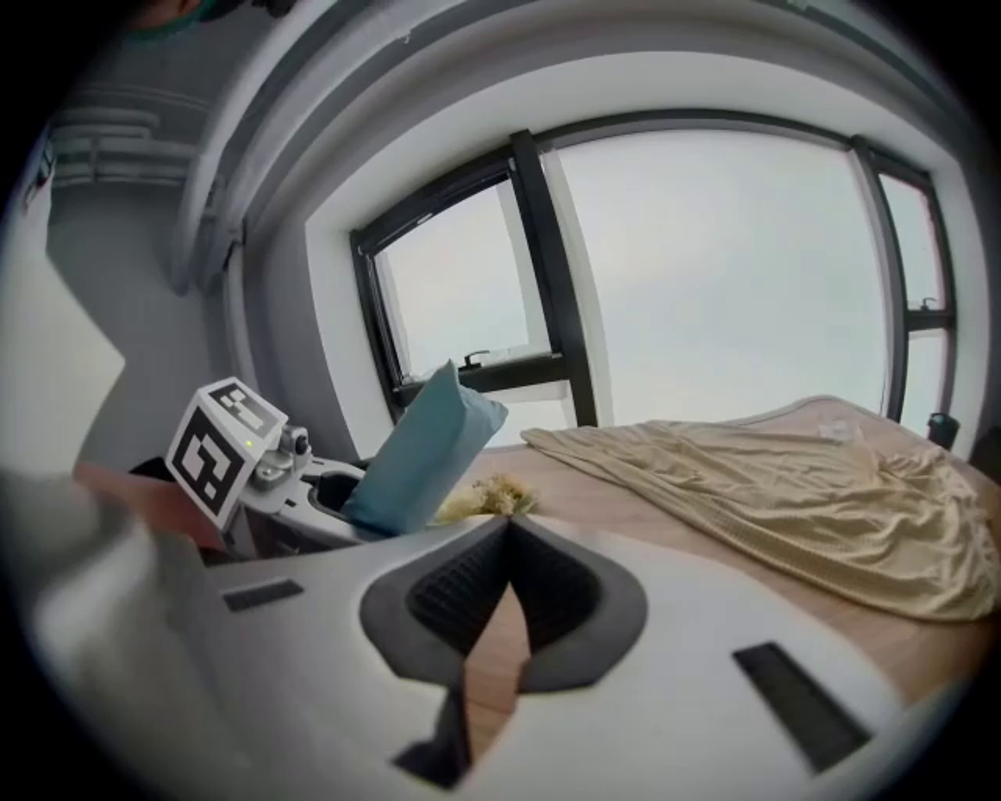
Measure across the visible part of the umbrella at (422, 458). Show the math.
Actual size ≈ 5.5 cm
Edge pixels: (391, 435), (455, 483)
Apparent size = sqrt((455 - 391)^2 + (483 - 435)^2) = 80 px
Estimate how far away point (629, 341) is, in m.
0.803
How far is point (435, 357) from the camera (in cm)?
110.1
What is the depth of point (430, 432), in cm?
14.8
